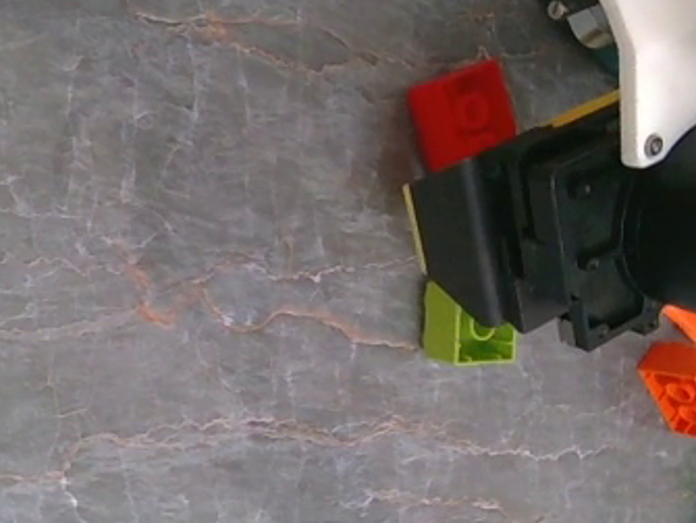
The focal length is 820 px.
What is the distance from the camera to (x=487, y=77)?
323mm

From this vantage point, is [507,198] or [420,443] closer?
[507,198]

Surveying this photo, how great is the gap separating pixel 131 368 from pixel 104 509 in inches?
1.92

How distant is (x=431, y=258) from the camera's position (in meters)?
0.295

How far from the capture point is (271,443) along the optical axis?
301 mm

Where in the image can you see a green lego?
(470, 328)

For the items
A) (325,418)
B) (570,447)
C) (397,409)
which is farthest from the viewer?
(570,447)

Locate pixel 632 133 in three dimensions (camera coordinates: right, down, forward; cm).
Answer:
(7.7, -3.4, 23.4)

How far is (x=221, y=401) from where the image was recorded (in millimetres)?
288

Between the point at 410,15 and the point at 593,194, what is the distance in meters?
0.129

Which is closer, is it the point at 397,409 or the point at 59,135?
the point at 59,135

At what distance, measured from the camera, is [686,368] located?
0.399m

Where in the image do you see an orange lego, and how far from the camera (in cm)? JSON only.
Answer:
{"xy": [694, 391], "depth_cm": 40.2}

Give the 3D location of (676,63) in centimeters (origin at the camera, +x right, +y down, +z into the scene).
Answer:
(8.7, -5.3, 23.3)

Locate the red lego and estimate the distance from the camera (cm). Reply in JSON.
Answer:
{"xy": [462, 113], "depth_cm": 32.1}

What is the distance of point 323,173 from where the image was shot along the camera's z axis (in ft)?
1.018

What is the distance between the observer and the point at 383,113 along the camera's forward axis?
325 mm

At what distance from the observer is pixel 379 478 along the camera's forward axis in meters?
0.330

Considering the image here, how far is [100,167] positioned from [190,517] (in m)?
0.127

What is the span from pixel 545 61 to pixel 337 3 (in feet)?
0.360
